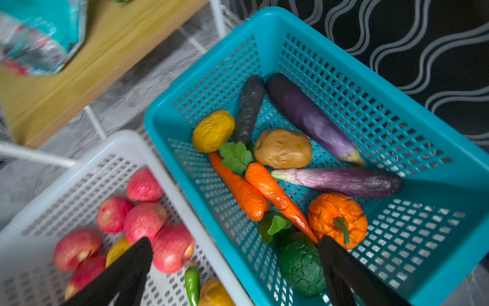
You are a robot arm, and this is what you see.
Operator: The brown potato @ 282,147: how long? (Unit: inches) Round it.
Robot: 3 in
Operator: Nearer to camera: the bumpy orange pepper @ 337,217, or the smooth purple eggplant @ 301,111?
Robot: the bumpy orange pepper
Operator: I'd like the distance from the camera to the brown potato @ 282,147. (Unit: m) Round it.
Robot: 0.25 m
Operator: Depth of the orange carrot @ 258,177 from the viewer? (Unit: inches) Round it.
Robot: 10 in
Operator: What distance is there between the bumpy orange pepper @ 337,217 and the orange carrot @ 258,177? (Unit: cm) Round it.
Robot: 11 cm
